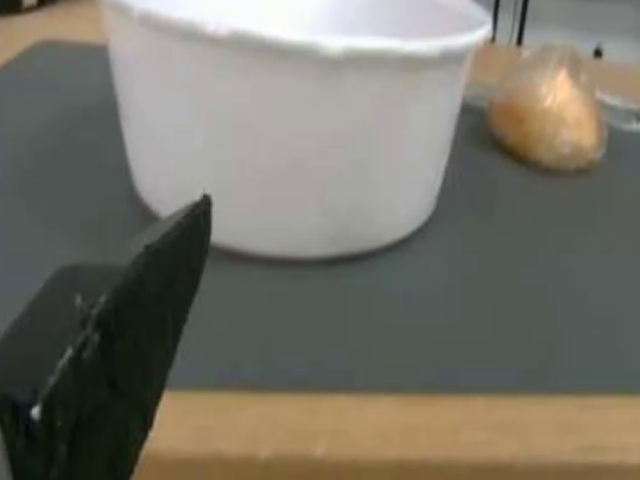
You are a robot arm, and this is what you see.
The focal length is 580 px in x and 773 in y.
**Question:** What's the camera depth reading for pixel (372, 434) in mm? Use a full sentence.
**Answer:** Pixel (372, 434) has a depth from the camera of 243mm.

**Question:** Depth of pixel (292, 398) from the viewer in mm? Use a full sentence.
**Answer:** In this image, the depth of pixel (292, 398) is roughly 251mm.

**Question:** Which lies at the greater depth: pixel (166, 329) or pixel (500, 237)? Use a full sentence.
**Answer:** Measured from the camera, the farther of pixel (166, 329) and pixel (500, 237) is pixel (500, 237).

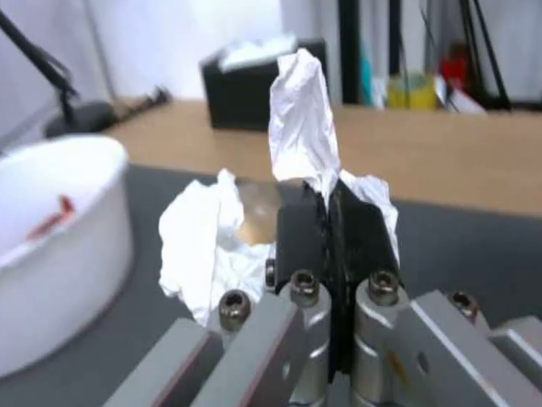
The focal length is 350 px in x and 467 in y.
**Question:** What's the camera depth reading for pixel (298, 145) in mm? Use a full sentence.
**Answer:** Pixel (298, 145) has a depth from the camera of 129mm.

**Question:** Depth of pixel (325, 141) from the viewer in mm? Use a full sentence.
**Answer:** In this image, the depth of pixel (325, 141) is roughly 126mm.

**Question:** Which lies at the greater depth: pixel (27, 65) or pixel (60, 285)? Use a full sentence.
**Answer:** Measured from the camera, the farther of pixel (27, 65) and pixel (60, 285) is pixel (27, 65).

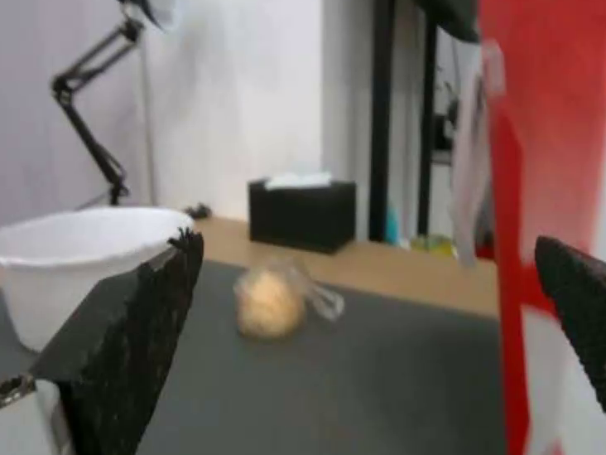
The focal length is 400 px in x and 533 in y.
**Question:** What's the camera depth reading for pixel (7, 366) in mm? Use a full sentence.
**Answer:** Pixel (7, 366) has a depth from the camera of 486mm.

**Question:** Depth of pixel (565, 423) from the viewer in mm? Use a full sentence.
**Answer:** In this image, the depth of pixel (565, 423) is roughly 191mm.

**Question:** Which lies at the greater depth: pixel (345, 54) or pixel (418, 425)? Use a full sentence.
**Answer:** Measured from the camera, the farther of pixel (345, 54) and pixel (418, 425) is pixel (345, 54).

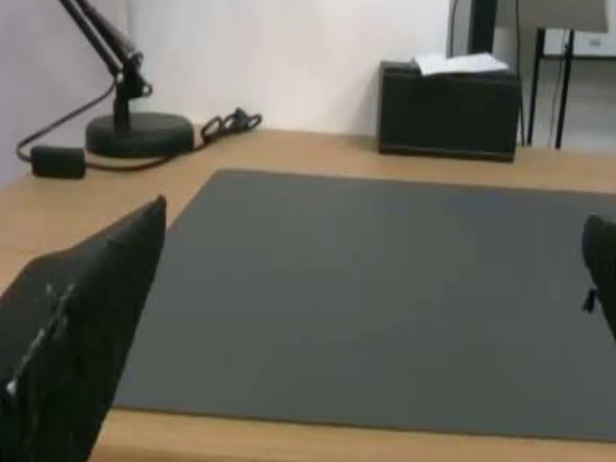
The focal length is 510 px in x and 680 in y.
**Question:** What's the camera depth reading for pixel (210, 99) in mm? Use a full sentence.
**Answer:** Pixel (210, 99) has a depth from the camera of 887mm.

**Question:** Depth of pixel (108, 350) from the viewer in mm? Use a full sentence.
**Answer:** In this image, the depth of pixel (108, 350) is roughly 98mm.

**Question:** Which lies at the greater depth: pixel (154, 323) or pixel (424, 397)? Use a full sentence.
**Answer:** Measured from the camera, the farther of pixel (154, 323) and pixel (424, 397) is pixel (154, 323).

